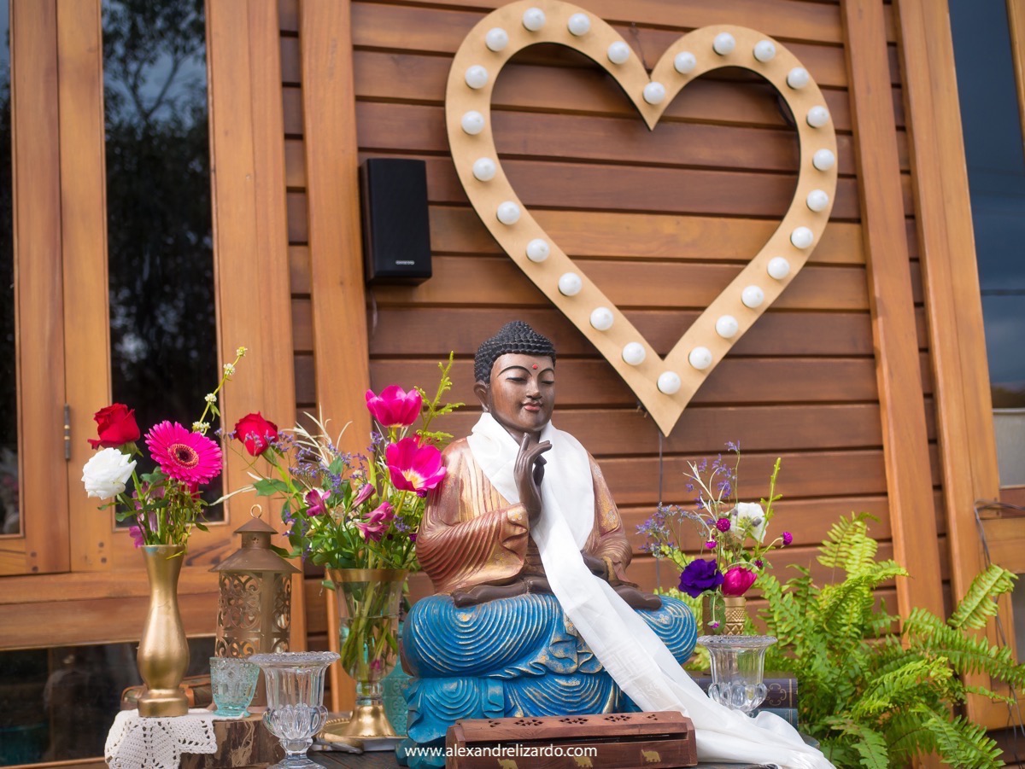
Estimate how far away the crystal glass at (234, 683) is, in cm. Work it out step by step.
Opposite edges: (234, 658), (234, 718)
Real span ≈ 8.4 cm
Apparent span = 718 − 658 = 60 px
Focal length ≈ 1480 px
Depth = focal length × real span / apparent span = 1480 × 8.4 / 60 = 207.2 cm
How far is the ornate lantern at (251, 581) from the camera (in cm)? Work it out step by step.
Opposite edges: (254, 505), (258, 652)
Real span ≈ 21.8 cm
Apparent span = √((258 − 254)² + (652 − 505)²) = 147 px
Depth = focal length × real span / apparent span = 1480 × 21.8 / 147 = 219.5 cm
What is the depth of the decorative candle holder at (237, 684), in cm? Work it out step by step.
Opposite edges: (234, 657), (234, 718)
Real span ≈ 8.5 cm
Apparent span = 718 − 657 = 61 px
Depth = focal length × real span / apparent span = 1480 × 8.5 / 61 = 206.2 cm
